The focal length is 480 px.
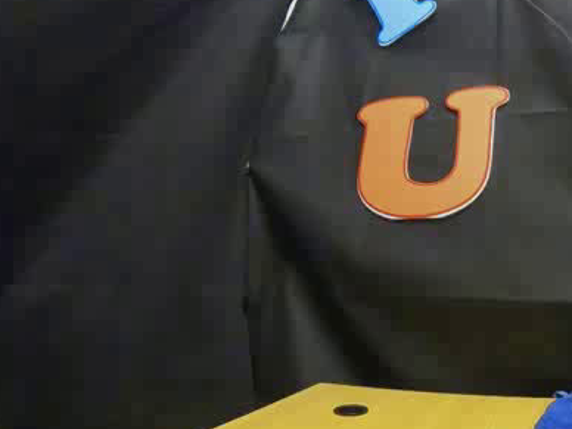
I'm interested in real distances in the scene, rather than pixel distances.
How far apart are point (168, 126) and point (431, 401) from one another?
763 millimetres

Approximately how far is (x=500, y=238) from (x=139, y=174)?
0.673m

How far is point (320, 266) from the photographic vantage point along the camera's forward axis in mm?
882

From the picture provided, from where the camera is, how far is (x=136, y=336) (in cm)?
82.8

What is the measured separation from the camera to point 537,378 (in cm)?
59.9

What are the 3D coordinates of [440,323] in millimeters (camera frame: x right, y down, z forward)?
(248, 202, 717)

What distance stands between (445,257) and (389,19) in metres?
0.627

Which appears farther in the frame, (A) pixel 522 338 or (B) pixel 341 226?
(B) pixel 341 226

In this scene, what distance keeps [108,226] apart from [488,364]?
724 mm

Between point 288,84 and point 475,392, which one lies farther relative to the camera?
point 288,84

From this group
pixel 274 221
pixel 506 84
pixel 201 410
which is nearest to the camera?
pixel 506 84

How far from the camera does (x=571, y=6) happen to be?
2.251 feet

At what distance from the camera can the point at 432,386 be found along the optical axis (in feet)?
2.356

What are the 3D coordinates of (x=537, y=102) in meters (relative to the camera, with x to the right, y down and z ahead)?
(0.395, -0.231, 0.695)

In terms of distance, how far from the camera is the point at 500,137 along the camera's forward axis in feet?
2.365

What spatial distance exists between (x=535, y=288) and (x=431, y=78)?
499 millimetres

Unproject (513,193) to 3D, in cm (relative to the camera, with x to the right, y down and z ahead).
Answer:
(35.2, -4.5, 68.0)

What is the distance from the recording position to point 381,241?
0.810 meters

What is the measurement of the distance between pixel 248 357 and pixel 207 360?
0.310 ft

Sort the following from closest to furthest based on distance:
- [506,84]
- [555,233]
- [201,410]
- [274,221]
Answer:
[555,233]
[506,84]
[201,410]
[274,221]

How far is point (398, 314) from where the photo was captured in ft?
2.524

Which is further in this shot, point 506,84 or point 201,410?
point 201,410

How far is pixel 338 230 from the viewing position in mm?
866
